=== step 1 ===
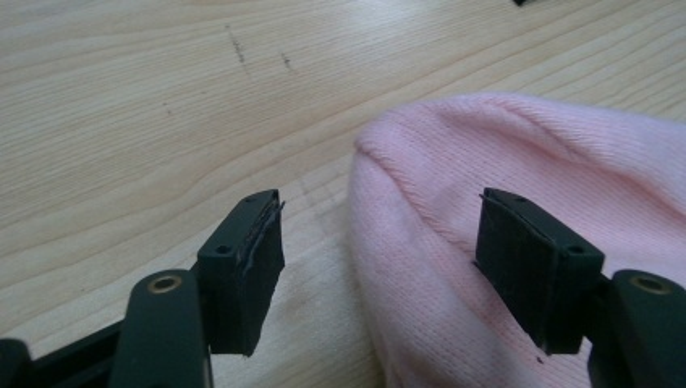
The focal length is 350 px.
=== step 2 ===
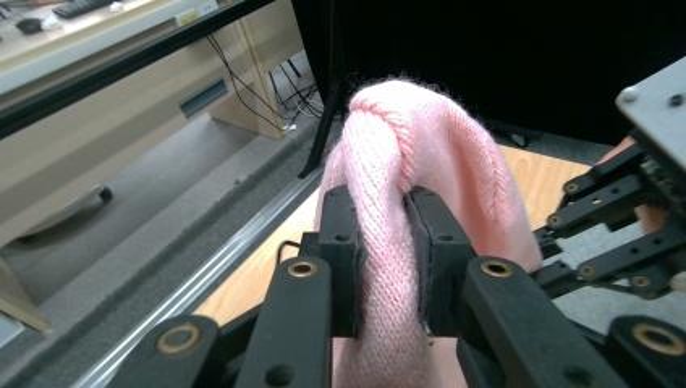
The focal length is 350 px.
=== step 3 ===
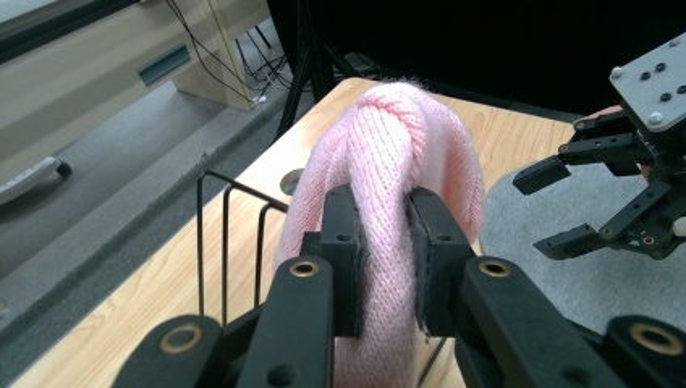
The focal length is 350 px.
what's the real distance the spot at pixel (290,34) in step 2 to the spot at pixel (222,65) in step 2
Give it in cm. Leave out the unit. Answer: 40
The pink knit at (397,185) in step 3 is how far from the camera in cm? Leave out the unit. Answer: 9
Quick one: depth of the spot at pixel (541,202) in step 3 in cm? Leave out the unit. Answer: 38
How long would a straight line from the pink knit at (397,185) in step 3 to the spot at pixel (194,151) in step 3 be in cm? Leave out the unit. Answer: 157
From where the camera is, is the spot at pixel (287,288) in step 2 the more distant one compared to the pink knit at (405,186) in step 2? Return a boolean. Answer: False
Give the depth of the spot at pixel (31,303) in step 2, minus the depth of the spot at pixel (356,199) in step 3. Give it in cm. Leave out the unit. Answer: 112
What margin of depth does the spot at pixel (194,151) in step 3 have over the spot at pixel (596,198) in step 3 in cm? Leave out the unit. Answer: 114
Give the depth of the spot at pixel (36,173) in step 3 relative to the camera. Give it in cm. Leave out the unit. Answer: 140
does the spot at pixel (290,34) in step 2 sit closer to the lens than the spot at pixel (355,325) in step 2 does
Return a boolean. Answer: False
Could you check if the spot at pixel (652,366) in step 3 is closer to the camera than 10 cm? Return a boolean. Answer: True
